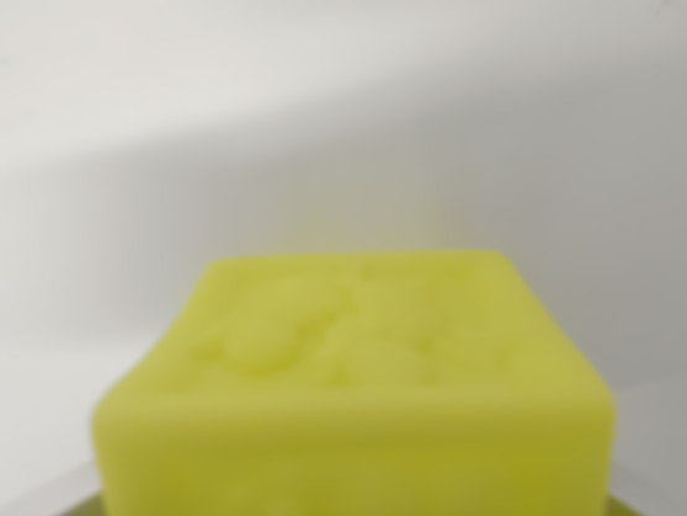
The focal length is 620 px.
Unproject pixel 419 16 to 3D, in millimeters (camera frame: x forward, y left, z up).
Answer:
(122, -15, 47)

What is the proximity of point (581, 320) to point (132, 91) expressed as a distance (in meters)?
0.11

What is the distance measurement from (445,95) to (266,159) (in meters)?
0.04

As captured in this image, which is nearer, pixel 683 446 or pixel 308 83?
pixel 308 83

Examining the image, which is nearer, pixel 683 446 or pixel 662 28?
pixel 662 28

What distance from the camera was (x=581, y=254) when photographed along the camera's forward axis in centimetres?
13.6

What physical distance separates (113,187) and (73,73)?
0.079 feet

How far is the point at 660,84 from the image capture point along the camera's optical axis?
0.408ft

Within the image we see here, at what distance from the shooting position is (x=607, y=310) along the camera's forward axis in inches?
5.51

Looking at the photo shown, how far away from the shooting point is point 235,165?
133mm

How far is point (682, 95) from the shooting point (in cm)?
12.5

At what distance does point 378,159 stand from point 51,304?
3.19 inches

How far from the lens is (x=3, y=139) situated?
0.437ft

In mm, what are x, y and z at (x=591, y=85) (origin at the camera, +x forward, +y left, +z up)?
(125, -50, 35)

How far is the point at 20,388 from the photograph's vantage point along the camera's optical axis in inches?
5.98

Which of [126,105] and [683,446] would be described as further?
[683,446]

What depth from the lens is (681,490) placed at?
0.15m

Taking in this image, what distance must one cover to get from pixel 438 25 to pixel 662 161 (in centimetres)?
5.5

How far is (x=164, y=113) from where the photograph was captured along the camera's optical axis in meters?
0.13

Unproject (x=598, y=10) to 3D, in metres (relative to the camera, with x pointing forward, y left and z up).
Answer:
(0.120, -0.050, 0.048)

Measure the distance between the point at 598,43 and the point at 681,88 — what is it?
0.02m
